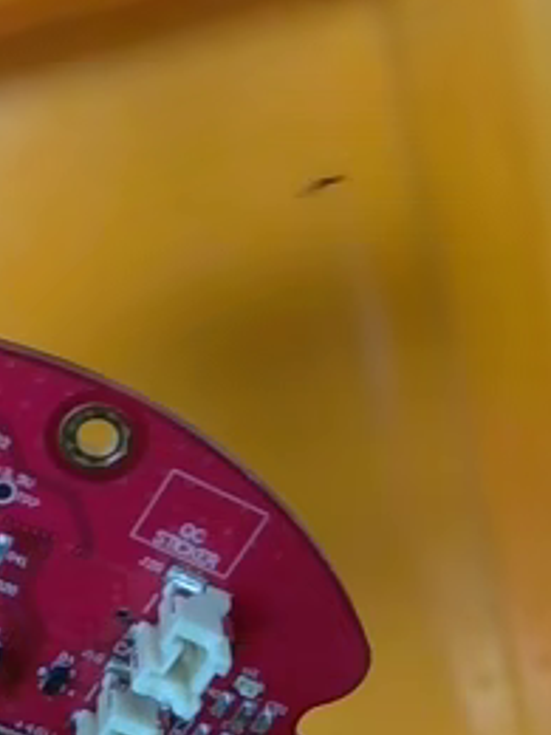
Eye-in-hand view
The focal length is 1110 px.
Checking: how far is point (549, 662) from my camera right now in meters?
Approx. 0.241 metres
Point (478, 216) closer than point (470, 391)? Write 1 for yes and 0 for no.
1
How far would I have to move to get from point (549, 662) to point (233, 148) in a straight line in meters?
Approx. 0.128 metres
